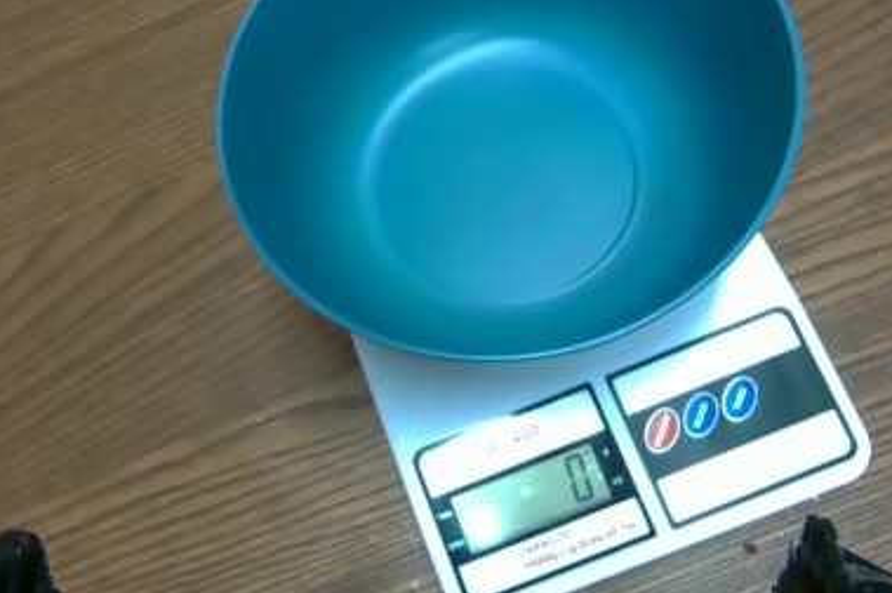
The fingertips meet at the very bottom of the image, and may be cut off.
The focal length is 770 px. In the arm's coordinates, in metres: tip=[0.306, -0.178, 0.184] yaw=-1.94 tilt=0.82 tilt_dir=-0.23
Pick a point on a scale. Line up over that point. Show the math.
Scale: at (584, 460)
Where the gripper would land: (497, 587)
Offset right in the image ≈ 0.031 m
Offset up in the image ≈ 0.041 m
Image right, in the arm's axes = (cos(yaw), sin(yaw)) = (cos(-1.94), sin(-1.94)) = (-0.361, -0.933)
Image up, in the arm's axes = (-sin(yaw), cos(yaw)) = (0.933, -0.361)
Move = offset right × image right + offset up × image up = 0.031 × (-0.361, -0.933) + 0.041 × (0.933, -0.361) = (0.027, -0.044) m
New position = tip + move = (0.306, -0.178) + (0.027, -0.044) = (0.333, -0.222) m
Distance to move = √(0.027² + (-0.044)²) = 0.052 m
Already lined up (within 0.02 m)? 0.052 ≥ 0.02, so no
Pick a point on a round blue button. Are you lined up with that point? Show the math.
Round blue button: at (742, 396)
Where the gripper would land: (497, 587)
Offset right in the image ≈ 0.086 m
Offset up in the image ≈ 0.062 m
Image right, in the arm's axes = (cos(yaw), sin(yaw)) = (cos(-1.94), sin(-1.94)) = (-0.361, -0.933)
Image up, in the arm's axes = (-sin(yaw), cos(yaw)) = (0.933, -0.361)
Move = offset right × image right + offset up × image up = 0.086 × (-0.361, -0.933) + 0.062 × (0.933, -0.361) = (0.027, -0.103) m
New position = tip + move = (0.306, -0.178) + (0.027, -0.103) = (0.333, -0.281) m
Distance to move = √(0.027² + (-0.103)²) = 0.106 m
Lined up (within 0.02 m)? 0.106 ≥ 0.02, so no
